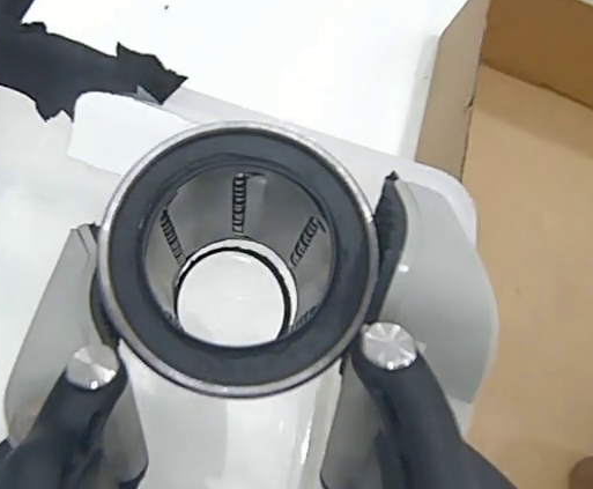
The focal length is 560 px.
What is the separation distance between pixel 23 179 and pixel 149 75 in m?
0.116

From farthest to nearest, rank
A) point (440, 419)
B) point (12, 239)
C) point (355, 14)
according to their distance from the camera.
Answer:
point (355, 14) → point (12, 239) → point (440, 419)

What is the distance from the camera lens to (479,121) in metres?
0.349

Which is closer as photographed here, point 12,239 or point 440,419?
point 440,419

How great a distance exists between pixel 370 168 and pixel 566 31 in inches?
8.42

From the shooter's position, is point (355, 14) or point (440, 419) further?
point (355, 14)

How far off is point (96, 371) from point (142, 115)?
130 millimetres

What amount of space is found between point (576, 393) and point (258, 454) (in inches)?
6.88

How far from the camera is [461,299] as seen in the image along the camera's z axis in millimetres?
100

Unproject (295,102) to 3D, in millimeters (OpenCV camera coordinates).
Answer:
(-2, -82, 322)

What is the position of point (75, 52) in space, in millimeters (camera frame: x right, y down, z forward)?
(-74, -63, 178)

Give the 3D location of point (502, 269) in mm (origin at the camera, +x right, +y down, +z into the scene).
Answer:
(113, 15, 315)

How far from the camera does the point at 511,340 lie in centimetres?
30.2

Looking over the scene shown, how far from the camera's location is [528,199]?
33.8cm

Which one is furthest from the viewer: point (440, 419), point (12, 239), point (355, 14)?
point (355, 14)

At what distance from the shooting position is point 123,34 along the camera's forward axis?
30.6 cm

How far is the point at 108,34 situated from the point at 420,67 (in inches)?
7.58

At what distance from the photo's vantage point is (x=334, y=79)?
335 mm

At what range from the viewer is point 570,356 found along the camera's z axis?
30.9cm

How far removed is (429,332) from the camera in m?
0.100

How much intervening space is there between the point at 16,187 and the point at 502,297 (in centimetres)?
25.8

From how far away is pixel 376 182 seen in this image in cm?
20.4

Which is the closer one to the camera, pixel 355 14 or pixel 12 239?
pixel 12 239
